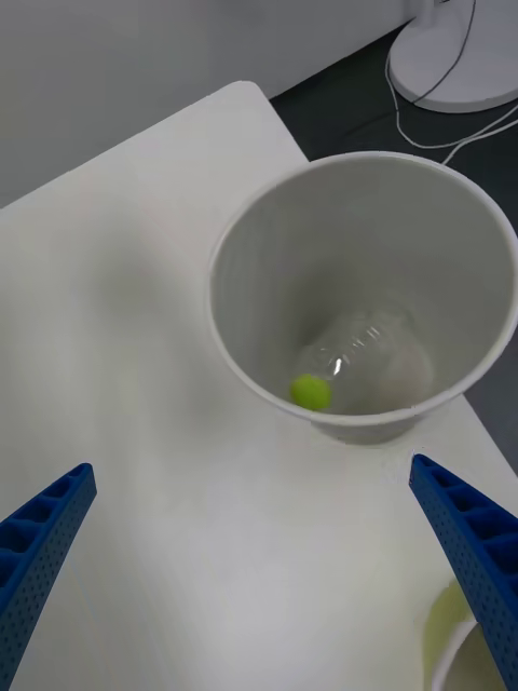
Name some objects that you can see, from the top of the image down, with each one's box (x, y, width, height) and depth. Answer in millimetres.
- white round stand base: [390, 0, 128, 112], 1541 mm
- white cable: [385, 54, 133, 96], 1494 mm
- white cup: [208, 152, 310, 291], 391 mm
- clear plastic bottle: [291, 303, 136, 112], 487 mm

